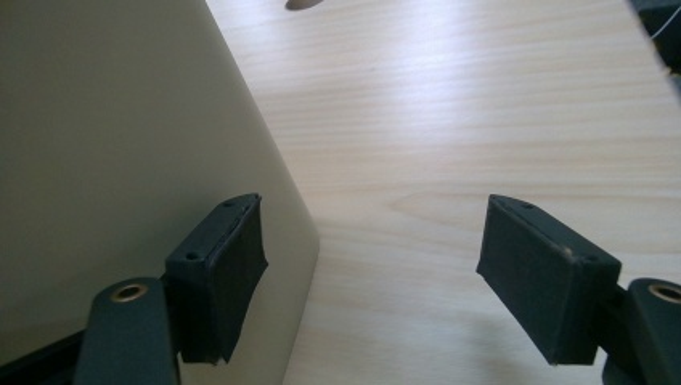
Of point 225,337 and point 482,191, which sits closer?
point 225,337

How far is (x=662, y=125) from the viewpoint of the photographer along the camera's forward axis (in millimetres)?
157

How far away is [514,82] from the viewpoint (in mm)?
200

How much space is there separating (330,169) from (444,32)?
0.142 metres

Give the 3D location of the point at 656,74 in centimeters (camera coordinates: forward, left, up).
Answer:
(17.6, -16.1, 6.1)

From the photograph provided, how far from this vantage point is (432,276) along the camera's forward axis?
0.143 meters

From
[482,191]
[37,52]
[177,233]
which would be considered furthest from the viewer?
[482,191]

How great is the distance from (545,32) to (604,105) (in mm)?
75

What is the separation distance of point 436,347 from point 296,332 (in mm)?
56

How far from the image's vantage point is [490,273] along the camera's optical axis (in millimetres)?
95

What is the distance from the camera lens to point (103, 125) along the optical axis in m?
0.062

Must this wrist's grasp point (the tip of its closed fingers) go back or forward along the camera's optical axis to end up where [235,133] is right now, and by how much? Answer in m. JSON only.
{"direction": "back", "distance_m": 0.019}

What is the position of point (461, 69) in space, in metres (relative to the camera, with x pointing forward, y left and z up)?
(0.220, -0.078, 0.079)

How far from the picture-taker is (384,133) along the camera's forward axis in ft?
0.666

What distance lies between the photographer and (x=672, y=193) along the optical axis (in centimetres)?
13.8

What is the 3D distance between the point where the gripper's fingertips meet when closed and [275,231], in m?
0.030

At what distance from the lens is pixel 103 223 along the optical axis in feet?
0.202

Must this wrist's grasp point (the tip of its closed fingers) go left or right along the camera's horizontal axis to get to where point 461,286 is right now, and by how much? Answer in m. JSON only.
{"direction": "right", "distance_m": 0.040}

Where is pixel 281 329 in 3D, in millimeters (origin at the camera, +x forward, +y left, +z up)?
(121, 20, -47)

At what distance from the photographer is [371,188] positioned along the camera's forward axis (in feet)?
0.593

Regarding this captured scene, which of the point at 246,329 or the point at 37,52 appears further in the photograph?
the point at 246,329

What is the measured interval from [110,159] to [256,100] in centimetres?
21.3

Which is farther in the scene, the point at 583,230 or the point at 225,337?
the point at 583,230

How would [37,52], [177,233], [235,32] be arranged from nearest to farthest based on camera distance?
[37,52], [177,233], [235,32]

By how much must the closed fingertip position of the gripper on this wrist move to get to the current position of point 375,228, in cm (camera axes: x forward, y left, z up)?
(5.3, -0.8, -0.8)

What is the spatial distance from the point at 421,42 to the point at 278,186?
0.624 feet

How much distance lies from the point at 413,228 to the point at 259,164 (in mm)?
84
